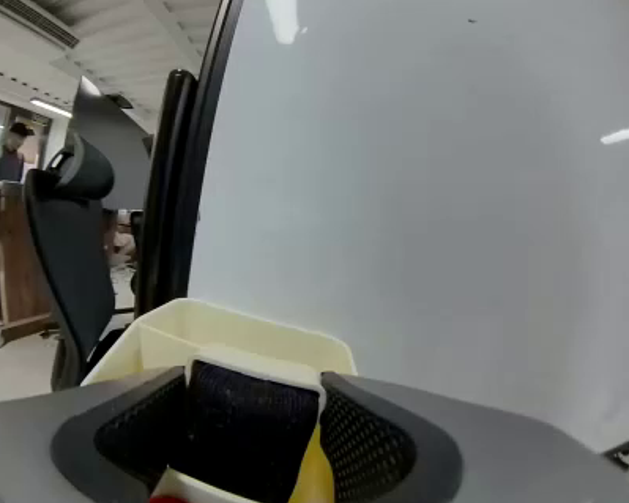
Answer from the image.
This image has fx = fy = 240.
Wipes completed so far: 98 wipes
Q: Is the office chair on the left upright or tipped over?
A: The office chair is upright.
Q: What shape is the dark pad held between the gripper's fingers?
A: The dark pad is roughly rectangular.
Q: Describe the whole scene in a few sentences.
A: A gripper holds an object with a dark, fuzzy pad in front of a large, shiny white board, with a cream plastic container just behind it. On the left is an office-like room with a black office chair, some wooden furniture and a person in the background.
Q: Depth comparison between the surface at (218, 327) and the black felt eraser at (248, 426): which is farther?
A: the surface at (218, 327)
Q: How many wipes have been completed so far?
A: 98 wipes
